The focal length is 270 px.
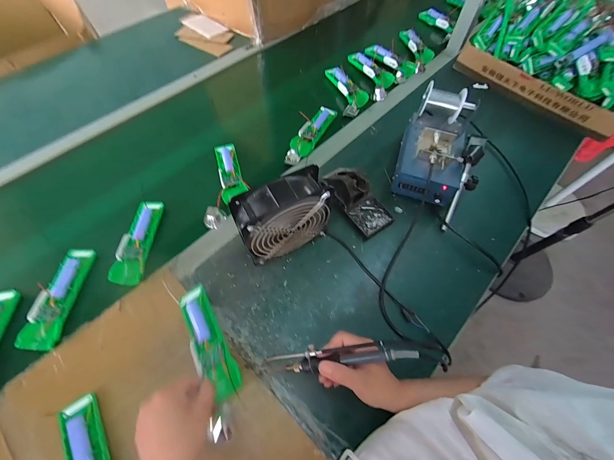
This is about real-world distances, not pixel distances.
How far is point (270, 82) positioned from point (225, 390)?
2.763 ft

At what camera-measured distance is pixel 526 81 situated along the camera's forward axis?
0.501m

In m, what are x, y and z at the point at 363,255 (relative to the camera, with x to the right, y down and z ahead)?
(0.101, 0.046, 0.489)

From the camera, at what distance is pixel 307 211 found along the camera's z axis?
15.97 inches

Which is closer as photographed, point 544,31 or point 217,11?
point 544,31

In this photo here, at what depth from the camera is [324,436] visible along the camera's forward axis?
0.355 m

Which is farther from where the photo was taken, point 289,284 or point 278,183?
point 289,284

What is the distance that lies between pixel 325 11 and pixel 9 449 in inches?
43.32

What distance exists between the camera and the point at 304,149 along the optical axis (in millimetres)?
597

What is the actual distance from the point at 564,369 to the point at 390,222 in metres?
0.864

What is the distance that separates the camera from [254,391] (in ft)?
1.237

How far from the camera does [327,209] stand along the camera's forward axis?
438 mm

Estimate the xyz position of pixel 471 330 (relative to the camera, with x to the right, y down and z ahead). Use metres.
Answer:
(0.561, 0.344, 0.933)

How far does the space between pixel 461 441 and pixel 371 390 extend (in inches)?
4.35

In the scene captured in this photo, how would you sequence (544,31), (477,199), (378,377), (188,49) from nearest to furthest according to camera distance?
1. (378,377)
2. (544,31)
3. (477,199)
4. (188,49)

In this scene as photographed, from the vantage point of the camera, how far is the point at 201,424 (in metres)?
0.293

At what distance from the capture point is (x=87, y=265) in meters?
0.470

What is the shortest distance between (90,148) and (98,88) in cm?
22.7

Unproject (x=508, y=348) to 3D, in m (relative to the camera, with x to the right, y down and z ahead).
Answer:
(0.675, 0.396, 0.916)

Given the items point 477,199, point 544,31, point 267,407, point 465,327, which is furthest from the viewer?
point 465,327

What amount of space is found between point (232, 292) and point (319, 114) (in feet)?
1.426

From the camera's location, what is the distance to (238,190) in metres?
0.554

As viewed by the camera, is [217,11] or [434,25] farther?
[217,11]
